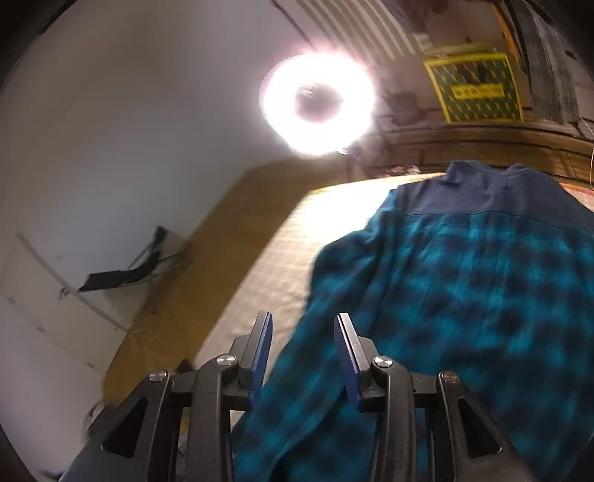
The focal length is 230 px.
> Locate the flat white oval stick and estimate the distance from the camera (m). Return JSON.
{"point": null, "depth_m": null}
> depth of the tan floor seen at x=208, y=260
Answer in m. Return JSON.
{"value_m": 1.64}
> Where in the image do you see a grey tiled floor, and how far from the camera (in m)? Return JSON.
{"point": null, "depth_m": null}
